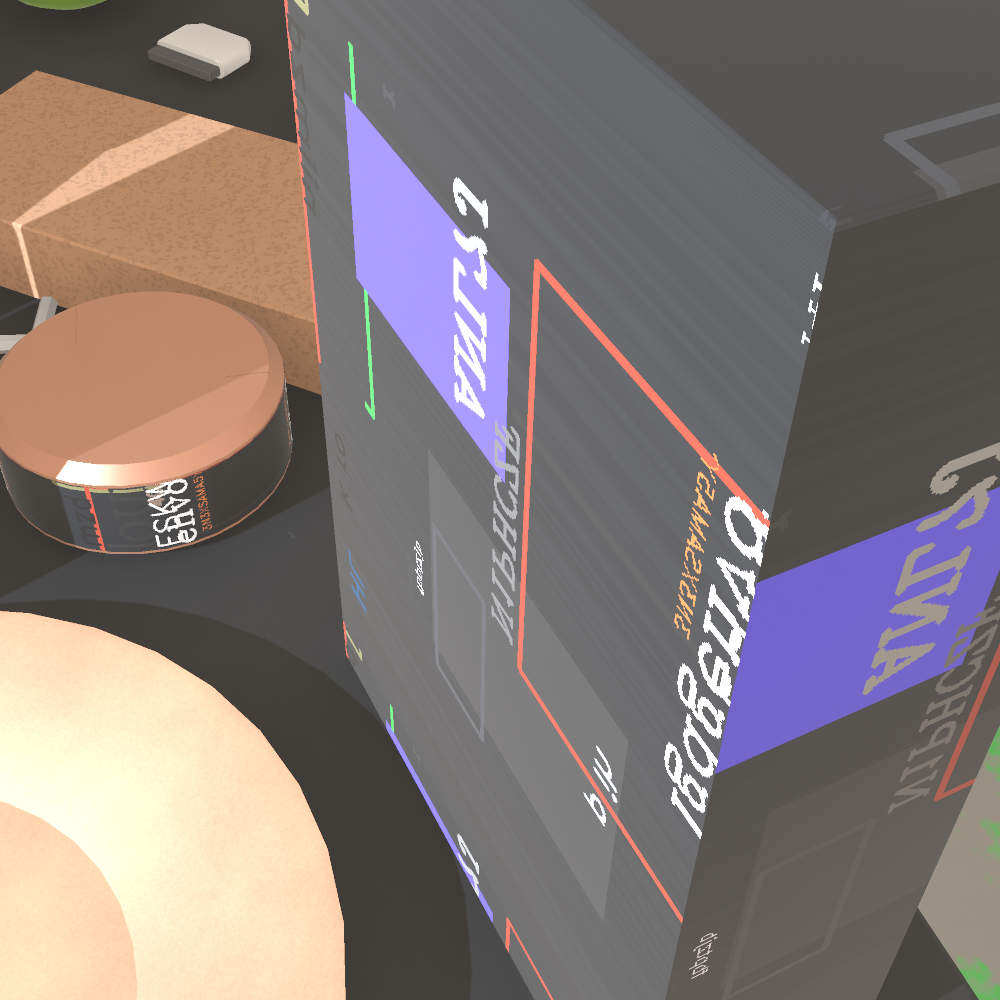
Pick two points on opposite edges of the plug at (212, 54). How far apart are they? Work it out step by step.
True span ≈ 3.7 cm
Endpoints: (164, 37), (242, 65)
Span in the image = √((242 − 164)² + (65 − 37)²) = 83 px
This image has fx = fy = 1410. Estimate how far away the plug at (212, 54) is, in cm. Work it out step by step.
Distance = focal length × true span / span in the image = 1410 × 3.7 / 83 = 62.9 cm
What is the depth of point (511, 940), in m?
0.313
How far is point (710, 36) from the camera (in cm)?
15.0
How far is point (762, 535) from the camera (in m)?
0.155
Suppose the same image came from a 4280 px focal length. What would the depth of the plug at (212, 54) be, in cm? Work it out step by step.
Distance = focal length × true span / span in the image = 4280 × 3.7 / 83 = 190.8 cm
